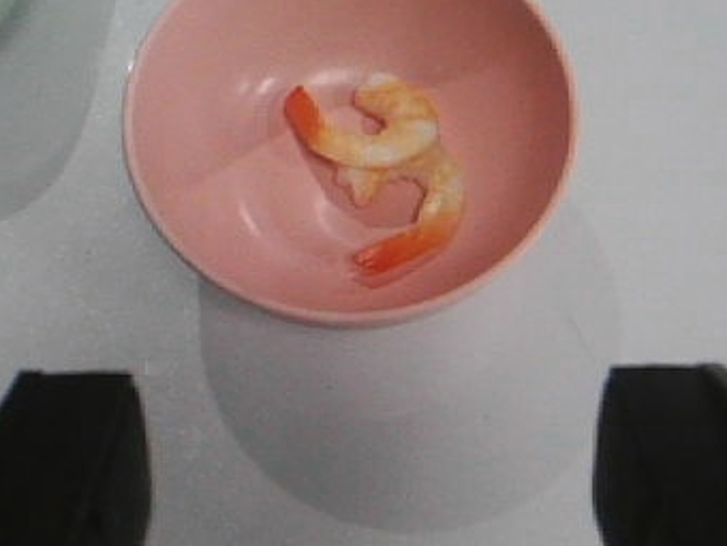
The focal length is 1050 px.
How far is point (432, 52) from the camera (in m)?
0.357
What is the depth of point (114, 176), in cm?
36.7
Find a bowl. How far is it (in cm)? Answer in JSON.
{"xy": [319, 5], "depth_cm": 35.4}
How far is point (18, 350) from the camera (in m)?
0.340
